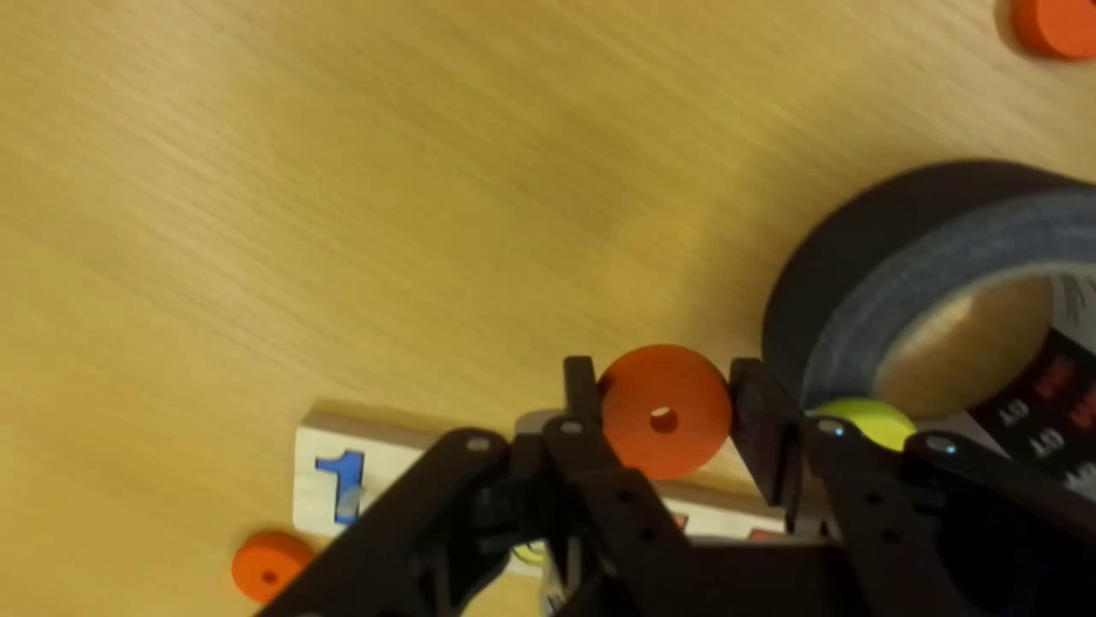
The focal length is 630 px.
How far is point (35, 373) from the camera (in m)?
0.254
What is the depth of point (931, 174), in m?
0.191
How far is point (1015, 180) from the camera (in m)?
0.169
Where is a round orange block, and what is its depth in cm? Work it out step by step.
Location: (638, 412)
Opposite edges: (659, 345), (673, 479)
Apparent span = sqrt((673 - 659)**2 + (479 - 345)**2) = 135 px
Real span ~ 3.5 cm
Depth = focal length * real span / apparent span = 630 * 3.5 / 135 = 16.3 cm
